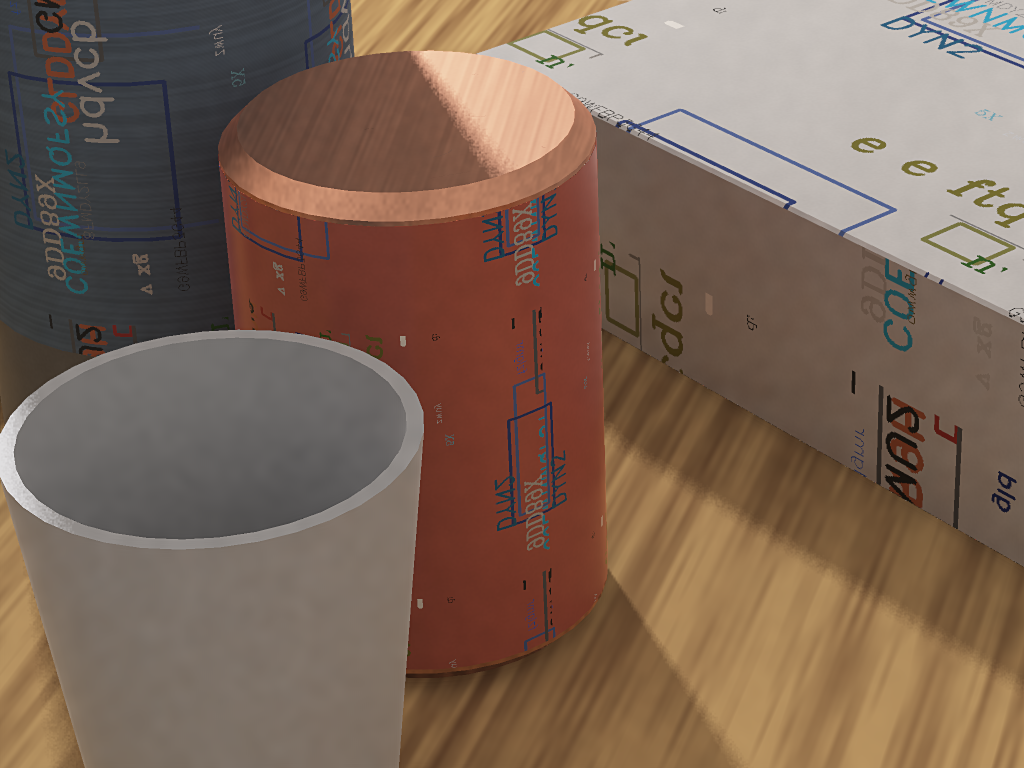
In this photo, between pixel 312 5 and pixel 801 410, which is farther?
pixel 801 410

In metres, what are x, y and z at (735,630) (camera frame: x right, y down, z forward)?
(0.046, 0.051, 0.601)

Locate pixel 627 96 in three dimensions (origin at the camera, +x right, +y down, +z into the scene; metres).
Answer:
(0.028, -0.069, 0.694)

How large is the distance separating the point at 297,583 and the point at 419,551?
0.322ft

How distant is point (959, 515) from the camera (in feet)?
2.060

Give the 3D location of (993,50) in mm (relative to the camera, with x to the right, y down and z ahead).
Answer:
(118, -82, 710)

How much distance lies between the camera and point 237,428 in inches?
20.96

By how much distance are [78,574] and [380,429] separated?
0.066 metres

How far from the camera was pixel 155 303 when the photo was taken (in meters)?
0.622

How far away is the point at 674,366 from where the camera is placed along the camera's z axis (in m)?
0.695

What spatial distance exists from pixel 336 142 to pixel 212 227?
0.068 m

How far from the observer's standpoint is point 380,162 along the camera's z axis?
1.797 ft

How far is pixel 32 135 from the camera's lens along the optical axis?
0.609 meters

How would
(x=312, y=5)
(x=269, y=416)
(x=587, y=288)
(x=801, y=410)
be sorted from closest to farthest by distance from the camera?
(x=269, y=416) → (x=587, y=288) → (x=312, y=5) → (x=801, y=410)

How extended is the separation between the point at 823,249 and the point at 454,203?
0.413 ft

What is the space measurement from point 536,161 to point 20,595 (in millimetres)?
160

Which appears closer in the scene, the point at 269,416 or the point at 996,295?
the point at 269,416

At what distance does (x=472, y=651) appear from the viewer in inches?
22.99

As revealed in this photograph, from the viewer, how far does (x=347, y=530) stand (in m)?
0.475

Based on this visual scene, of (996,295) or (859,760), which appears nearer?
(859,760)

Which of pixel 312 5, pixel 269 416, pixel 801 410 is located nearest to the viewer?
pixel 269 416

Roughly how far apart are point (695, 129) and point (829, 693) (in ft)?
0.512

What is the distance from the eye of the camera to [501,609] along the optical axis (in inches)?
22.89
